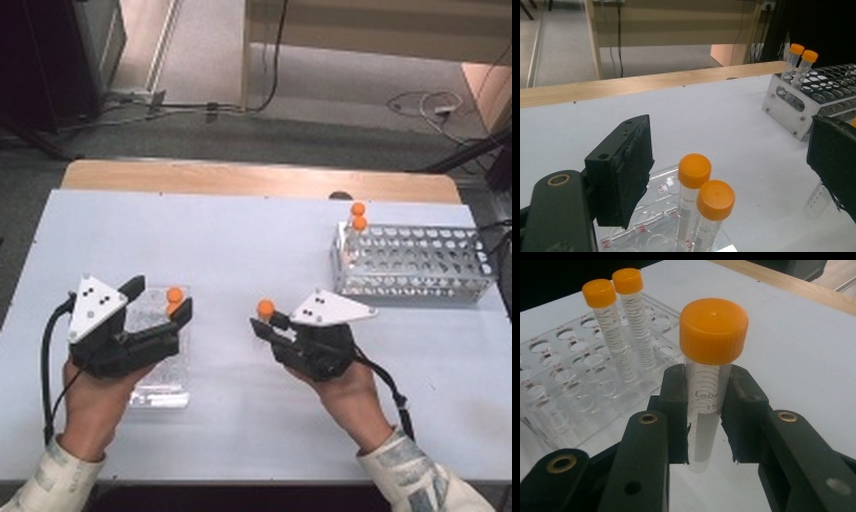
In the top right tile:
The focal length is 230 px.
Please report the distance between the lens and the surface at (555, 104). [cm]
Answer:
That's 41.7 cm.
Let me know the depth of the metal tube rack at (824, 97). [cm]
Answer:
About 33.4 cm.
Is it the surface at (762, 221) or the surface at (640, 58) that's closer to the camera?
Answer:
The nearer one is the surface at (762, 221).
